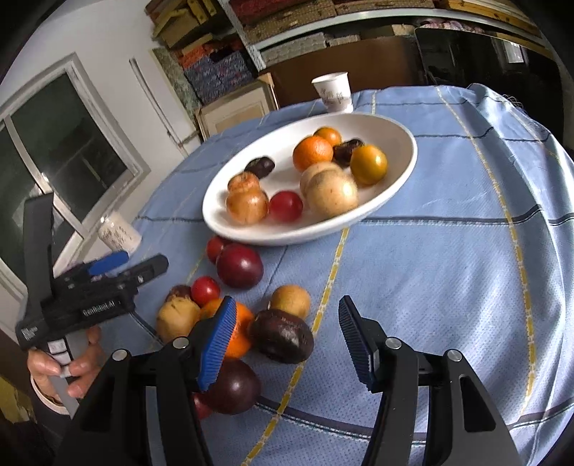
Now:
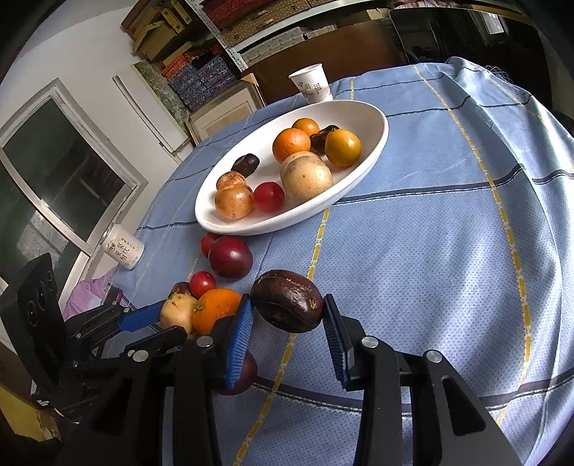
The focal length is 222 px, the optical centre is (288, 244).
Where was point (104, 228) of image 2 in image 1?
[101, 212]
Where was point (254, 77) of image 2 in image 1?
[271, 78]
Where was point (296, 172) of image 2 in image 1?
[323, 186]
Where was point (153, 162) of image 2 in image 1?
[158, 151]
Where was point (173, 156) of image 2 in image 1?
[179, 147]
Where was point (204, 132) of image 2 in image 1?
[213, 127]
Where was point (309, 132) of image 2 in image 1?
[332, 142]
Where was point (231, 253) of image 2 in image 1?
[242, 263]
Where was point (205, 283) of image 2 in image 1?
[209, 290]
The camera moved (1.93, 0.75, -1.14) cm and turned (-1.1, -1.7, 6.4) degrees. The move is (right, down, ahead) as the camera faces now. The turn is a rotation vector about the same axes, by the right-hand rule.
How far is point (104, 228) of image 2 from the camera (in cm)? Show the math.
Match in image 1: (101, 212)
Lens distortion: too large to triangulate
Depth ~ 102.6 cm
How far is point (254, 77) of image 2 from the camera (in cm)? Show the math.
Match in image 1: (271, 78)
Lens distortion: too large to triangulate
Depth ~ 102.7 cm
